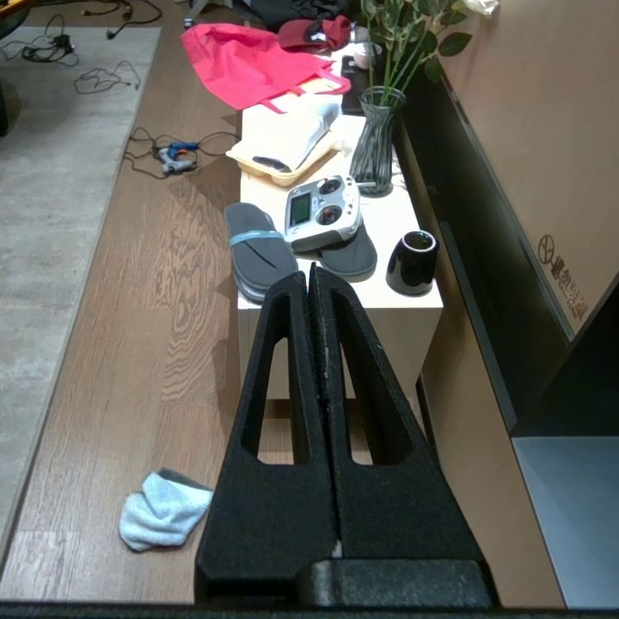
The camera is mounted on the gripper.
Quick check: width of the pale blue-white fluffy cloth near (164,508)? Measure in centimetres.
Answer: My estimate is 14.4 centimetres.
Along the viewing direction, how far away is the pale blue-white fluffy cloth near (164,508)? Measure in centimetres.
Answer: It's about 110.7 centimetres away.
